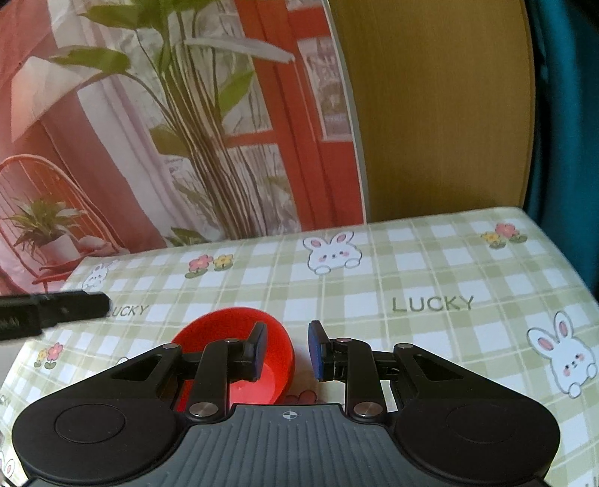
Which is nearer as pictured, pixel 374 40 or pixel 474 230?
pixel 374 40

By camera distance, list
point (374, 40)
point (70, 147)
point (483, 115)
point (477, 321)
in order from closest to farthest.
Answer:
point (477, 321) → point (374, 40) → point (483, 115) → point (70, 147)

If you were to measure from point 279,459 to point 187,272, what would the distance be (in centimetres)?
40.7

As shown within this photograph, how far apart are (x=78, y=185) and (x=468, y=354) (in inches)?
26.11

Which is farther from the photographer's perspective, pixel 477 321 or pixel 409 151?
pixel 409 151

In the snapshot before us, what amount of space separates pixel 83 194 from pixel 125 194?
11.0 cm

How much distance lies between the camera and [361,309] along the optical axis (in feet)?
0.939

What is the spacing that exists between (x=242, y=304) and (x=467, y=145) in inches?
15.72

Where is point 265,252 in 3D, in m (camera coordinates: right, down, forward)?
(-0.027, -0.013, 0.415)

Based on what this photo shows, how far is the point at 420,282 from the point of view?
0.957 feet

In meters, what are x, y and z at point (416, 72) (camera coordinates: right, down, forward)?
(0.175, -0.251, 0.281)

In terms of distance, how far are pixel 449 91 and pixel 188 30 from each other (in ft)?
1.195

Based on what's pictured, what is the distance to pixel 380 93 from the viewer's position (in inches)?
12.22

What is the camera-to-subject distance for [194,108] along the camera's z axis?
34.3cm

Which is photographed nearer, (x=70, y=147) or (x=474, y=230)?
(x=474, y=230)

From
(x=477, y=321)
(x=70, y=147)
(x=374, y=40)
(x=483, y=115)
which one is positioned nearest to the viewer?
(x=477, y=321)

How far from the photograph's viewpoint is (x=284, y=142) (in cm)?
37.6

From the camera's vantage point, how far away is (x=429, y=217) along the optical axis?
39.3cm

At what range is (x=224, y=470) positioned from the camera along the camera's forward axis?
0.039 metres

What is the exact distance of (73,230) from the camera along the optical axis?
527mm

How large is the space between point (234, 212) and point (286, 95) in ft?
0.730

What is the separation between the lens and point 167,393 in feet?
0.217

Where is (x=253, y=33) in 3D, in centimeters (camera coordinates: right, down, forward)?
(-3.9, -28.9, 27.0)
